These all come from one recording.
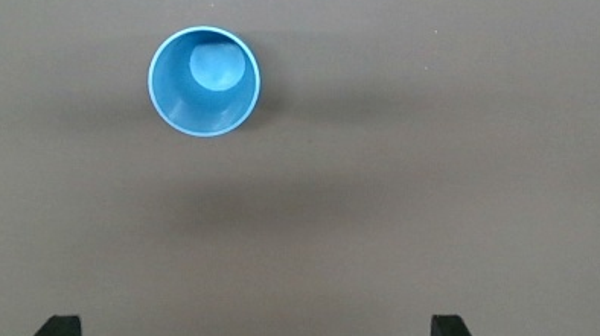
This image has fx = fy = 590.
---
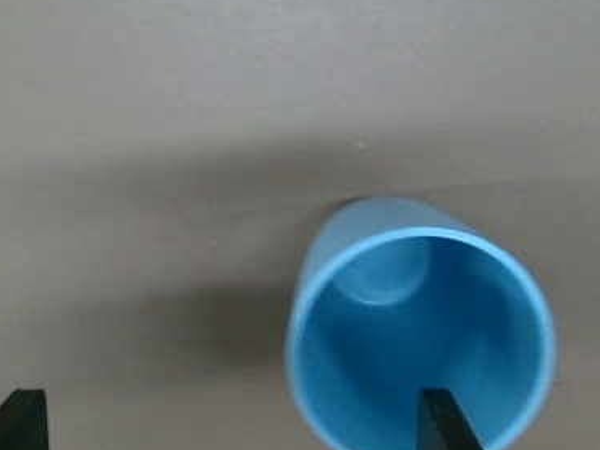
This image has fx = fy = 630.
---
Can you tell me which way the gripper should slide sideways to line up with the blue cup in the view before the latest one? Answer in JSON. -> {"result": "left"}
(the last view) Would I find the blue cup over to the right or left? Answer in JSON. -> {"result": "right"}
